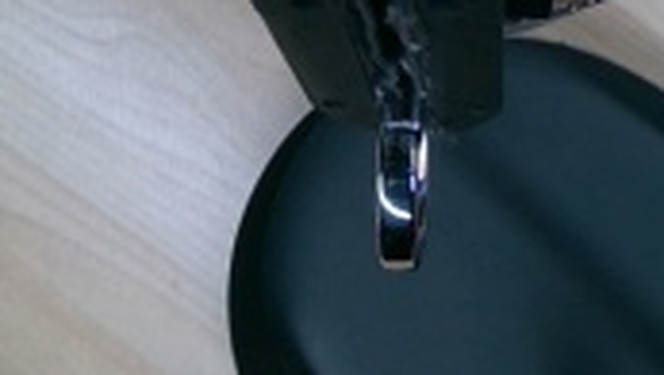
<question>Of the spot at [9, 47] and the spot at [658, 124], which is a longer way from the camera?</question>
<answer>the spot at [9, 47]</answer>
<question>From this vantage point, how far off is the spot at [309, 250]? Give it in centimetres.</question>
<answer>27.2 cm</answer>
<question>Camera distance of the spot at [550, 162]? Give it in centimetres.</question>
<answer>25.0 cm</answer>
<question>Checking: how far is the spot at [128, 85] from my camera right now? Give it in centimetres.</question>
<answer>27.7 cm</answer>
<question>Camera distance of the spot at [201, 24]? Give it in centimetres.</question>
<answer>26.8 cm</answer>
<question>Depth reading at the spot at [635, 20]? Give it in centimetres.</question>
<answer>23.9 cm</answer>
